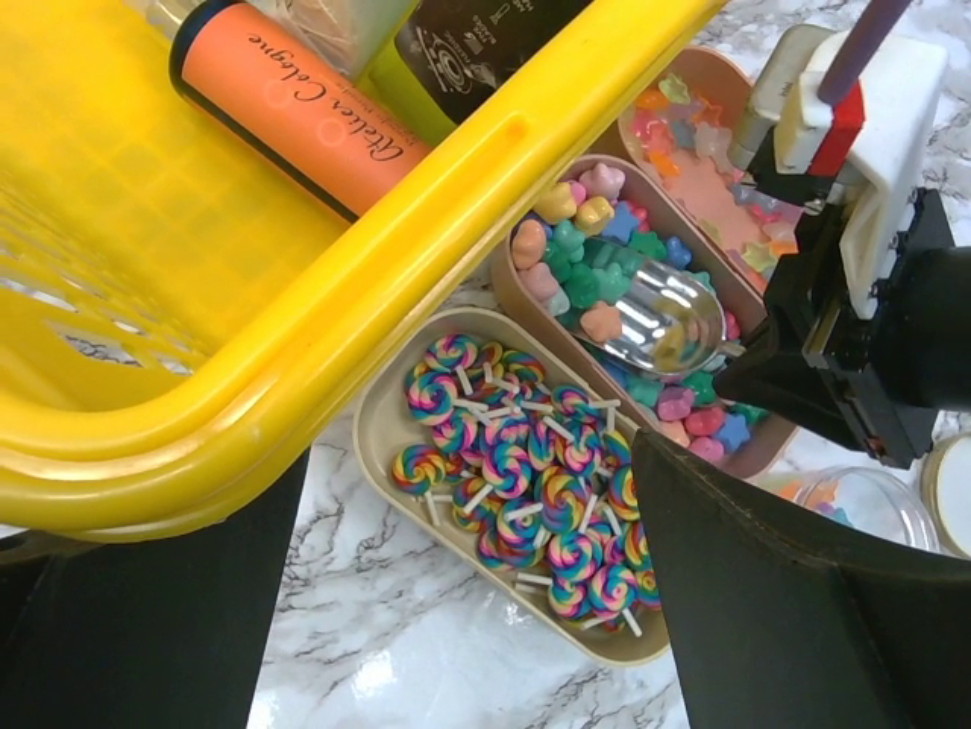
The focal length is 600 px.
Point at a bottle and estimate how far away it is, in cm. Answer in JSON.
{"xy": [237, 64], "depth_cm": 25.9}
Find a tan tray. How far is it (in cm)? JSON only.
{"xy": [386, 429], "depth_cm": 30.3}
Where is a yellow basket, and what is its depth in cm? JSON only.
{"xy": [160, 249], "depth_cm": 28.8}
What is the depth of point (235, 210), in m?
0.30
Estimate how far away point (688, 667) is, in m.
0.11
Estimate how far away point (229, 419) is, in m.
0.06
